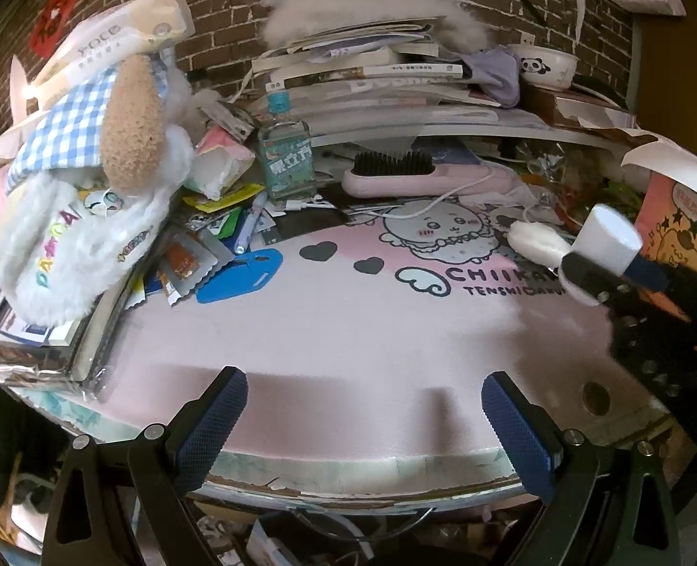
From where this photo was taken, how far away is the surface at (x=230, y=453) in millimetres? A rough figure will do.
Answer:
118
What's the length of the vector from the surface at (x=417, y=429) to the surface at (x=120, y=391) in millimetres? A rough figure will do.
Answer:
177
If I'm looking through this camera, how far away is the surface at (x=417, y=429) in millimetres? A rough figure will do.
Answer:
127
distance camera the surface at (x=529, y=331)
(in millimetres) A rough figure will do.
Answer:
165
Is the surface at (x=119, y=233) further away from the camera than the surface at (x=326, y=510)?
Answer:
Yep.
What's the depth of the surface at (x=120, y=391) in this frame in millimetres? A rough figure will do.
Answer:
136
Tell me the distance from the viewpoint to the surface at (x=302, y=403). (in millimetres) A rough figure will do.
Answer:
140
